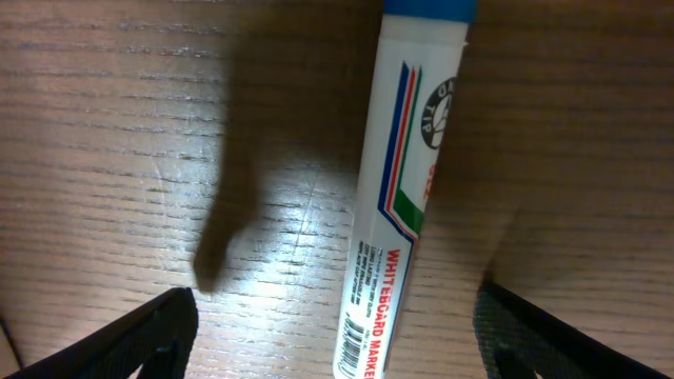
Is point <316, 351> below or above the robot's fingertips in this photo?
Point <316, 351> appears below the robot's fingertips in the photo.
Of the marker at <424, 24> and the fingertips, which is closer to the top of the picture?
The marker at <424, 24> is closer to the top edge than the fingertips.
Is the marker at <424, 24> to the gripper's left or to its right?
Easy: right.
